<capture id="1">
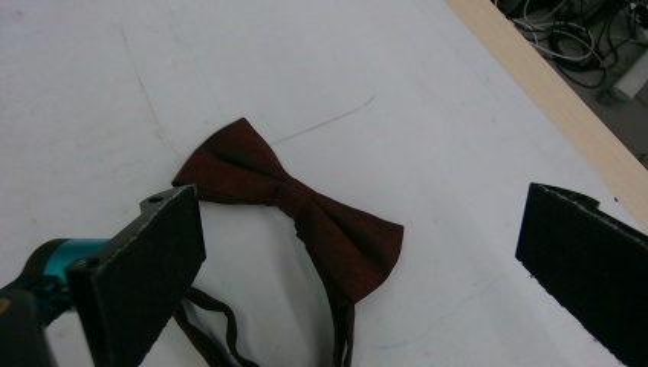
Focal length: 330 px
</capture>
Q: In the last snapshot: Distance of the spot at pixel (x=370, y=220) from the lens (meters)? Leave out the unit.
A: 0.175
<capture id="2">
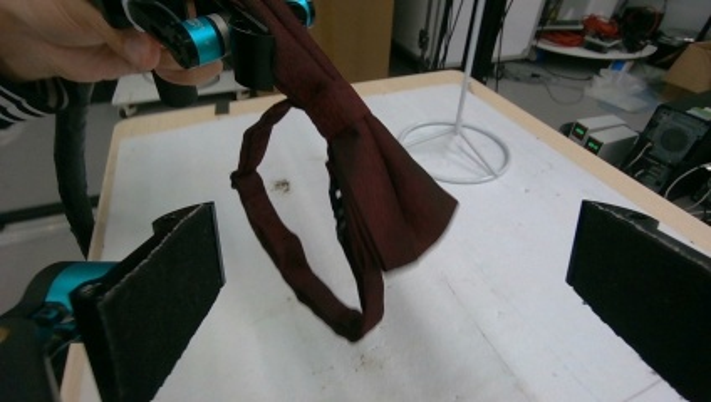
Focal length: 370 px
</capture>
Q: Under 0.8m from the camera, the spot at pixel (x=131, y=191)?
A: Yes.
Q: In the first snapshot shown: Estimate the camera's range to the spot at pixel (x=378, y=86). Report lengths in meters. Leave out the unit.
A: 0.227
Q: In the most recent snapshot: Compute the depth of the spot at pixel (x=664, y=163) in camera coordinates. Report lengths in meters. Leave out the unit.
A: 1.309
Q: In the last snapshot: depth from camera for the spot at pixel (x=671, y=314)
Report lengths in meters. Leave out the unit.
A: 0.060
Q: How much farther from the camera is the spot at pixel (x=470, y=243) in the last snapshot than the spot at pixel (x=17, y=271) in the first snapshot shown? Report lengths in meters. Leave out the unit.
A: 0.180
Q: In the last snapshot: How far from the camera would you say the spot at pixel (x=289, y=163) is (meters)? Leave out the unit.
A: 0.426
